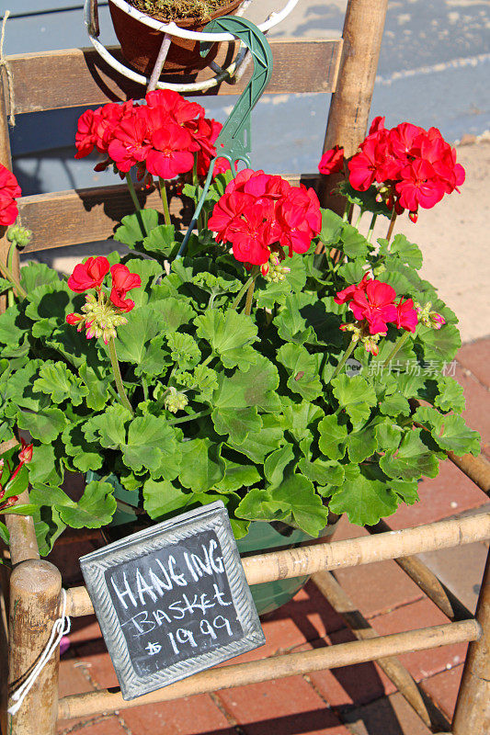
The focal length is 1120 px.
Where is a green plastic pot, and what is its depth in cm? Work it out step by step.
Location: (245, 545)
Edges: (85, 479), (308, 576)
Size in the image = sqrt((308 - 85)^2 + (576 - 479)^2) = 243 px
Real size ≈ 25.0 cm
Distance from the camera = focal length * real size / size in the image = 1120 * 25.0 / 243 = 115.2 cm
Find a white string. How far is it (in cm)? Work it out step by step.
Location: (44, 656)
Edges: (12, 715), (65, 592)
Size in the image = sqrt((65 - 12)^2 + (715 - 592)^2) = 134 px
Real size ≈ 11.5 cm
Distance from the camera = focal length * real size / size in the image = 1120 * 11.5 / 134 = 96.1 cm
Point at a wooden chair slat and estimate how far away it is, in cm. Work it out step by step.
Location: (111, 85)
Edges: (15, 83), (337, 66)
Size in the image = sqrt((337 - 15)^2 + (83 - 66)^2) = 322 px
Real size ≈ 37.0 cm
Distance from the camera = focal length * real size / size in the image = 1120 * 37.0 / 322 = 128.7 cm
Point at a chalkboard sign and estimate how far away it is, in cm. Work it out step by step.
Location: (172, 600)
Edges: (122, 695), (223, 506)
Size in the image = sqrt((223 - 122)^2 + (695 - 506)^2) = 214 px
Real size ≈ 19.1 cm
Distance from the camera = focal length * real size / size in the image = 1120 * 19.1 / 214 = 100.0 cm
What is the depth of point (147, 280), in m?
1.270
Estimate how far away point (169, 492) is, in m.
1.118
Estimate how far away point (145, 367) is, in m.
1.159
